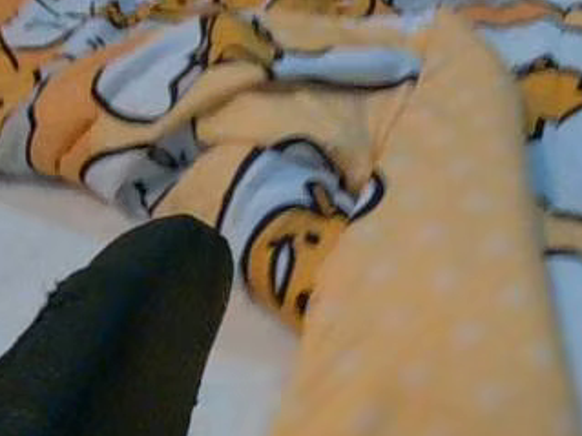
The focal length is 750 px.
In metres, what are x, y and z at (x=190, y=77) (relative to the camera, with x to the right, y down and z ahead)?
(-0.058, -0.083, 0.456)

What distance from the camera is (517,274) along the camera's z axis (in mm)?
301

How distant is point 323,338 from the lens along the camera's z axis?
316mm

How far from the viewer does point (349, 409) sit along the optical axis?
0.297m

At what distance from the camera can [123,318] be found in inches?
2.98

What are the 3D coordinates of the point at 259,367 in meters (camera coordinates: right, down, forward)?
(-0.014, 0.072, 0.366)

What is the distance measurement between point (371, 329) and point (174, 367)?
23.0 centimetres

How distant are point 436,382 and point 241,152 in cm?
17.5

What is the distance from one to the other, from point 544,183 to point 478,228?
107 millimetres

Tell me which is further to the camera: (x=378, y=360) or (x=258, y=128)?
(x=258, y=128)

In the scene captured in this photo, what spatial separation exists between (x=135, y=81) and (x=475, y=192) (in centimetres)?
24.5

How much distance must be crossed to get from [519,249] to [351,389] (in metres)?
0.091

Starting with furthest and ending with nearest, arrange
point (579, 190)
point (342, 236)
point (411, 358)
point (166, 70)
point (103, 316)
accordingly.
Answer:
1. point (166, 70)
2. point (579, 190)
3. point (342, 236)
4. point (411, 358)
5. point (103, 316)

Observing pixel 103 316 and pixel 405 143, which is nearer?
pixel 103 316

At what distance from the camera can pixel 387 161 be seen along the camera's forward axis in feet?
1.203

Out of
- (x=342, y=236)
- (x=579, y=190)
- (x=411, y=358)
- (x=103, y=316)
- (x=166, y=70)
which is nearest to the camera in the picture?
(x=103, y=316)

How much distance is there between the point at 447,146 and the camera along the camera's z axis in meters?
0.364

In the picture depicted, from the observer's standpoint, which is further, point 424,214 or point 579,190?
point 579,190

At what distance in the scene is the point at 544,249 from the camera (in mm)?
315

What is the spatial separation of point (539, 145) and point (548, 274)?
0.148 metres

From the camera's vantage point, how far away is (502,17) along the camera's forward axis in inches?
22.66

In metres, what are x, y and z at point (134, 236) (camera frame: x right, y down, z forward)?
(-0.019, 0.002, 0.097)

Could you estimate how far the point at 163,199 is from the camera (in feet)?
1.502
